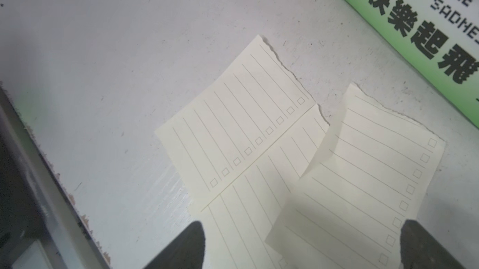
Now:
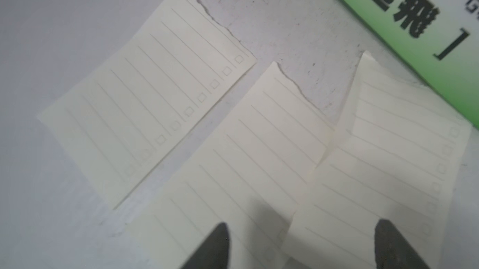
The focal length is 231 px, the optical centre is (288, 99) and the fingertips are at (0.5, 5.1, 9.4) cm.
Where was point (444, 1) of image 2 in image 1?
out of view
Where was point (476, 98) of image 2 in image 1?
out of view
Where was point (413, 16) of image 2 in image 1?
[457, 66]
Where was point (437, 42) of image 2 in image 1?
out of view
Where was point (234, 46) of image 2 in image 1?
[297, 89]
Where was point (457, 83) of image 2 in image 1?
out of view
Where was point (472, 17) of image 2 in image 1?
out of view
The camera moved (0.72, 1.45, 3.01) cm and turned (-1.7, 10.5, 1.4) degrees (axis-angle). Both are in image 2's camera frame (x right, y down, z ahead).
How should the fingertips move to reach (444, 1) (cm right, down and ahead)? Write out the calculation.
Match in image 1: out of view, so can't triangulate
Estimated depth ≈ 10.5 cm
Right of the camera ≈ 7.1 cm
Down from the camera ≈ -4.2 cm
From the fingertips = (right, down, depth) - fingertips = (7.1, -4.2, 10.5) - (0.5, 5.1, 9.4) = (6.6, -9.3, 1.1) cm
Between the fingers? no
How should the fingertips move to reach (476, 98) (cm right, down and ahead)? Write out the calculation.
Match in image 1: out of view, so can't triangulate
Estimated depth ≈ 11.6 cm
Right of the camera = (x - centre x) * depth / focal length = (476 - 288) * 11.6 / 231 = 9.4 cm
Down from the camera = (y - centre y) * depth / focal length = (98 - 99) * 11.6 / 231 = -0.1 cm
From the fingertips = (right, down, depth) - fingertips = (9.4, -0.1, 11.6) - (0.5, 5.1, 9.4) = (8.9, -5.2, 2.2) cm
Between the fingers? no
